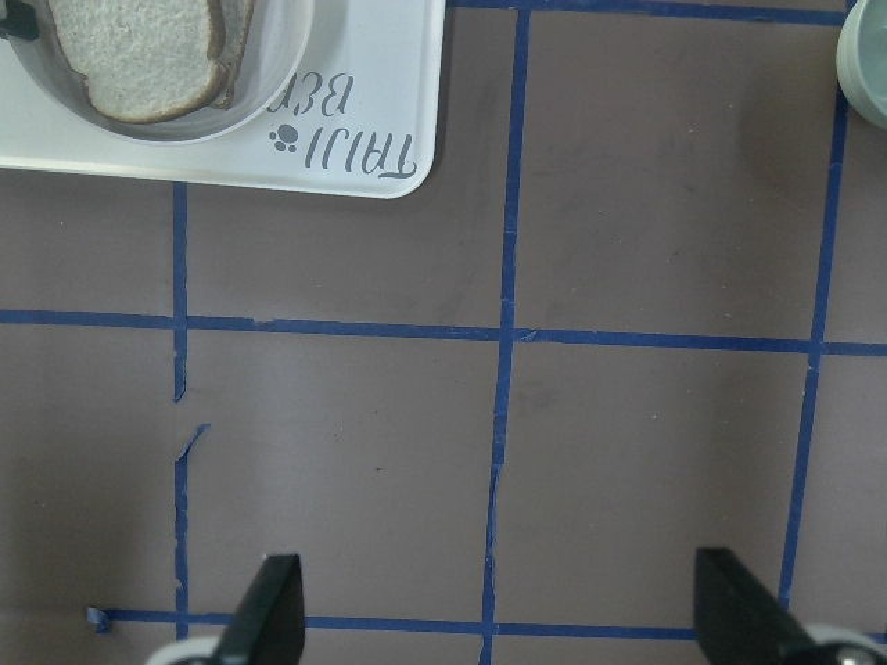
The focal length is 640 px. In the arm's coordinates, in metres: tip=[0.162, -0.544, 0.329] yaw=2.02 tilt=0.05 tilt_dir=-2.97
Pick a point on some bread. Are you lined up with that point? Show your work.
Bread: pixel (146, 54)
Going straight down, the gripper lands at: (458, 378)
Error right in the picture ≈ -0.203 m
Error up in the picture ≈ 0.228 m
Picture right, in the arm's axes = (cos(yaw), sin(yaw)) = (cos(2.02), sin(2.02)) = (-0.434, 0.901)
Picture up, in the arm's axes = (-sin(yaw), cos(yaw)) = (-0.901, -0.434)
Move = error right · picture right + error up · picture up = -0.203 · (-0.434, 0.901) + 0.228 · (-0.901, -0.434) = (-0.117, -0.282) m
New position = tip + move = (0.162, -0.544) + (-0.117, -0.282) = (0.045, -0.826) m
Distance to move = √((-0.117)² + (-0.282)²) = 0.305 m
Lined up (within 0.02 m)? 0.305 ≥ 0.02, so no
